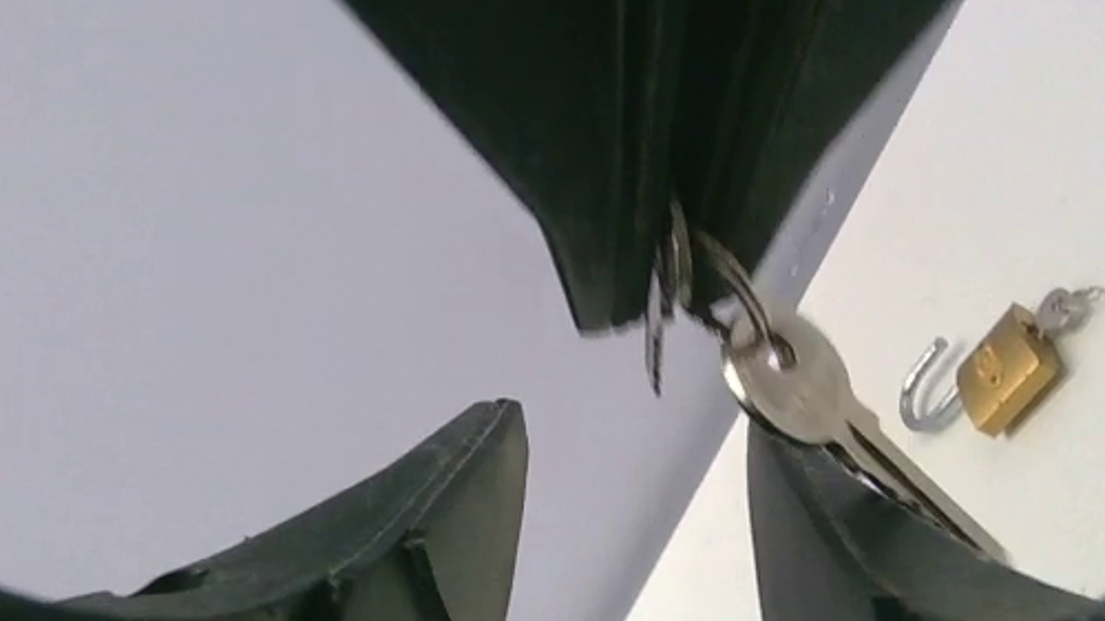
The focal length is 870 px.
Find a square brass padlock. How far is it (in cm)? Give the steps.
Location: (1011, 372)
Endpoints: (968, 411), (1044, 335)
Size in pixels = sqrt((1044 - 968)**2 + (411 - 335)**2) = 107 px
True size ~ 4.3 cm
Depth = focal length * true size / size in pixels = 870 * 4.3 / 107 = 35.0 cm
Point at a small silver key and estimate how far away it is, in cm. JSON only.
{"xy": [790, 383], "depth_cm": 10.7}
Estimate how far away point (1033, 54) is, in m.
0.477
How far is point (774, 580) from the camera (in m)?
0.118
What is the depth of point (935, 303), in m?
0.462
